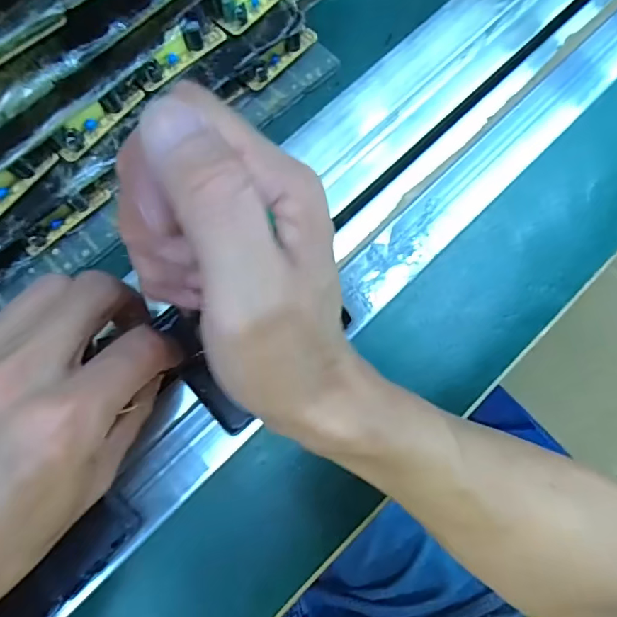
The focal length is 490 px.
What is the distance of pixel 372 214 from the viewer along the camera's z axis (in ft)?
0.94

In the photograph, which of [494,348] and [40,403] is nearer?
[40,403]

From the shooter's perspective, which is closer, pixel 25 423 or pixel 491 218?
pixel 25 423

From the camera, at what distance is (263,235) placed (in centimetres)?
13.7

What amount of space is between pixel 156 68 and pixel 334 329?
0.23m

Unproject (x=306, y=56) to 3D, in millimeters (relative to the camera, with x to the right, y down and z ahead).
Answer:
(-1, -185, 351)

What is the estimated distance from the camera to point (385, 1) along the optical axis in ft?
1.25

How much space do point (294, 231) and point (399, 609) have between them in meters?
0.36

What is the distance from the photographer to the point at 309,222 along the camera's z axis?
0.16 meters

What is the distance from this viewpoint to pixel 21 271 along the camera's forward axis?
1.048 feet

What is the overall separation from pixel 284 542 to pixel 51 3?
1.053 feet

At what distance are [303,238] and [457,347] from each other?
20.1 centimetres

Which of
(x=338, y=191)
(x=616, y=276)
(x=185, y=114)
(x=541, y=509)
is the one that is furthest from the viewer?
(x=616, y=276)

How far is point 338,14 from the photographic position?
0.37m

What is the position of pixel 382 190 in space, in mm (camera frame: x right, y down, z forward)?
(45, -71, 291)

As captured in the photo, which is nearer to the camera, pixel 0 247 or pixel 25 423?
pixel 25 423

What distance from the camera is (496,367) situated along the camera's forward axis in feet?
1.06

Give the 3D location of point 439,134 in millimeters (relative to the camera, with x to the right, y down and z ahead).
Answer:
(82, -108, 299)

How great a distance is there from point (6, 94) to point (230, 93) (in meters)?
0.14

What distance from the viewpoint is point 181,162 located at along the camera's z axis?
13.4 cm

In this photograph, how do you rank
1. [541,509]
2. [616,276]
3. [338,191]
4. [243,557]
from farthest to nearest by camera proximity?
[616,276], [243,557], [338,191], [541,509]

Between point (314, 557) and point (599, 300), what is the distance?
30.5 centimetres

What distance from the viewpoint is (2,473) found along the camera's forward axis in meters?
0.16
